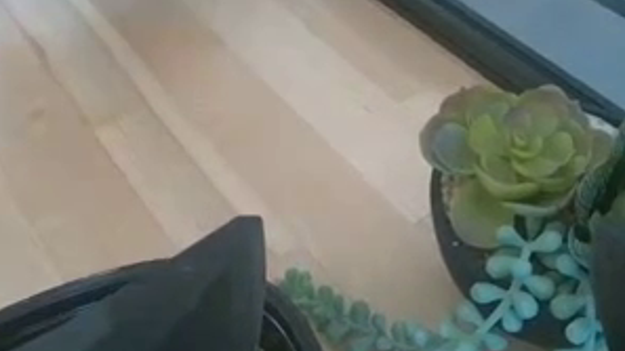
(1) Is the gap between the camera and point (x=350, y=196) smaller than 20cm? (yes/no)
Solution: no
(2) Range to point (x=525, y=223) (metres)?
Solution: Approximately 0.237m.
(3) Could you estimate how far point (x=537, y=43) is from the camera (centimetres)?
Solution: It's about 167.6cm away.
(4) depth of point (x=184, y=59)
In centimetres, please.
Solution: Looks like 40.6cm.
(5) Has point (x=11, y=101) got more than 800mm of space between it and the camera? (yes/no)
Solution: no
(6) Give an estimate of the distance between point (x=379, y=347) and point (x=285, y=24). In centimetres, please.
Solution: I get 22.6cm.
